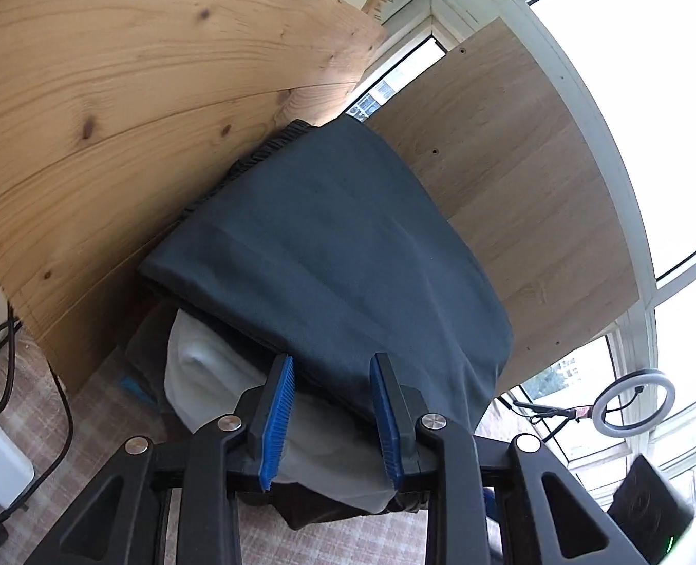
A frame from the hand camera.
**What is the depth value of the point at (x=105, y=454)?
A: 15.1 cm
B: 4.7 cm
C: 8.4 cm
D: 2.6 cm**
A

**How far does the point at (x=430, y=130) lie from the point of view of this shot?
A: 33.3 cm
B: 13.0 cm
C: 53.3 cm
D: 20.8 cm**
A

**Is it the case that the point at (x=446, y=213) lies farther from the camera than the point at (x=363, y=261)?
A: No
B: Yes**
B

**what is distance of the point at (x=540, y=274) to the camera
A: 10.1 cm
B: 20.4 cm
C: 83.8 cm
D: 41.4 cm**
D

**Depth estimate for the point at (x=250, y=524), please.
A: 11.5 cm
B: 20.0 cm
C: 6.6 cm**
B

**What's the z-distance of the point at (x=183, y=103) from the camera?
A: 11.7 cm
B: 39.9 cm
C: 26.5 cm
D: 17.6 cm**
A

